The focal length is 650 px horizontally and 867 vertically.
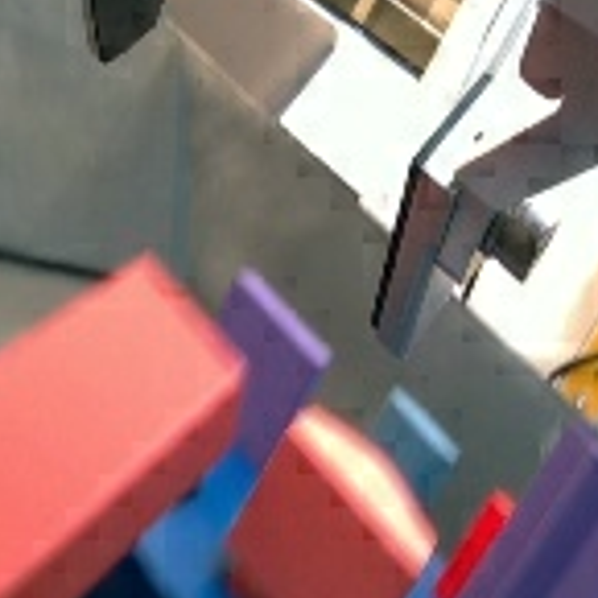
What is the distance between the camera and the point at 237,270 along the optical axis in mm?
598

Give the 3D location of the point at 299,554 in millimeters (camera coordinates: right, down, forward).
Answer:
(0, 61, 209)

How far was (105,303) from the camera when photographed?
15.9 centimetres

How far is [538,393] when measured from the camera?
0.524 meters

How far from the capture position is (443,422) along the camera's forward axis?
532 millimetres

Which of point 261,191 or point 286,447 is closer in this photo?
point 286,447

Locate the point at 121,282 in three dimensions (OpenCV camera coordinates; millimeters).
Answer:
(-46, -3, 164)

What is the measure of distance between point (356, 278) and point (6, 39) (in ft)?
1.035

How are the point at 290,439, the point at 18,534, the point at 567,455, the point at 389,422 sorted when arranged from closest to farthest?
the point at 18,534 < the point at 290,439 < the point at 567,455 < the point at 389,422

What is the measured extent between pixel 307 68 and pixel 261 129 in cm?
37.9

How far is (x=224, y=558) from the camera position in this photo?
233 millimetres

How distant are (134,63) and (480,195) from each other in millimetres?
513

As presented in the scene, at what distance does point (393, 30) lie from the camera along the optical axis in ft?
12.832

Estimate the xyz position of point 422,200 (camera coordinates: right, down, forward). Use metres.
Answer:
(0.021, -0.013, 0.112)

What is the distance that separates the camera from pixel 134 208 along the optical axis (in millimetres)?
540

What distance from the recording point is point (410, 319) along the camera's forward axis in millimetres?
129

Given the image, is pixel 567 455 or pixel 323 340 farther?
pixel 323 340

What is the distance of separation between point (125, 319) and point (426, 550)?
0.114 m

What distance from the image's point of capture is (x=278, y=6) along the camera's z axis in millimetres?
1042

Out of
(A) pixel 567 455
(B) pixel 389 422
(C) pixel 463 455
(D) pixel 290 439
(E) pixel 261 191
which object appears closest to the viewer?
(D) pixel 290 439

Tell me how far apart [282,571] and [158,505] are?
7.3cm

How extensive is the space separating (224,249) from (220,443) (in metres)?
0.450

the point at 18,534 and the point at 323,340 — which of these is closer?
the point at 18,534
